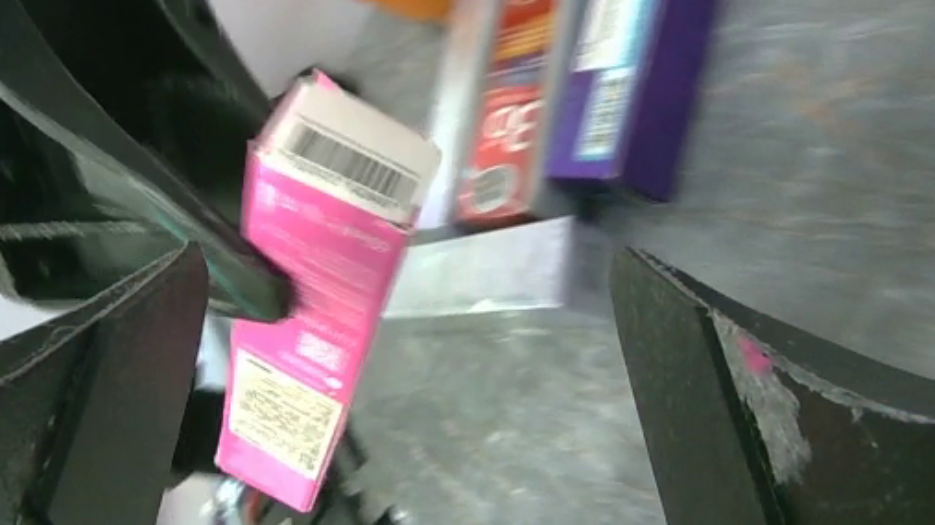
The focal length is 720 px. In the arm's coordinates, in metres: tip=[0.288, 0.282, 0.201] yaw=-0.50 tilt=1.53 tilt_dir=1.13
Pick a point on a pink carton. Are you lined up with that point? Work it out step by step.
Pink carton: at (338, 177)
Going straight down, the gripper lands at: (834, 430)
Gap right in the image: about -0.005 m
Gap up in the image: about 0.018 m
Image right, in the arm's axes = (cos(yaw), sin(yaw)) = (cos(-0.50), sin(-0.50)) = (0.878, -0.479)
Image up, in the arm's axes = (-sin(yaw), cos(yaw)) = (0.479, 0.878)
Move = gap right * image right + gap up * image up = -0.005 * (0.878, -0.479) + 0.018 * (0.479, 0.878) = (0.004, 0.018) m
Goal = tip + move = (0.288, 0.282) + (0.004, 0.018) = (0.292, 0.300) m
Distance to move = sqrt(0.004^2 + 0.018^2) = 0.018 m
Lined up (within 0.02 m)? 0.018 < 0.02, so yes
